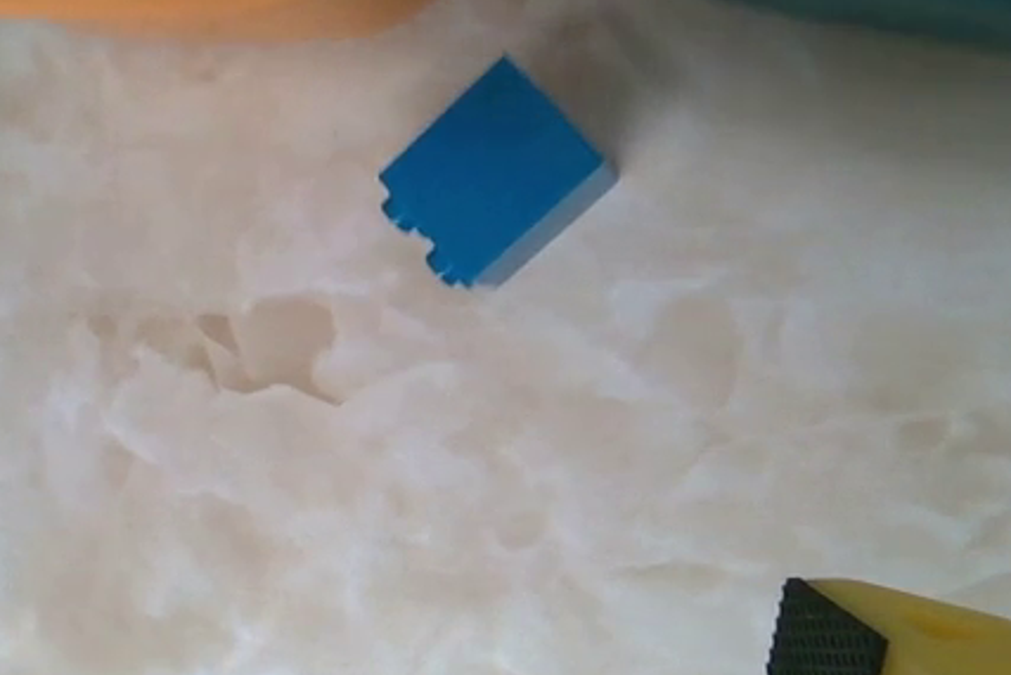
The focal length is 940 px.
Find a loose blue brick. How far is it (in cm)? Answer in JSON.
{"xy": [493, 171], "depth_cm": 19.7}
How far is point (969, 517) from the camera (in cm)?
19.2
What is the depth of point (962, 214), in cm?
19.5
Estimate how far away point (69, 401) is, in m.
0.269
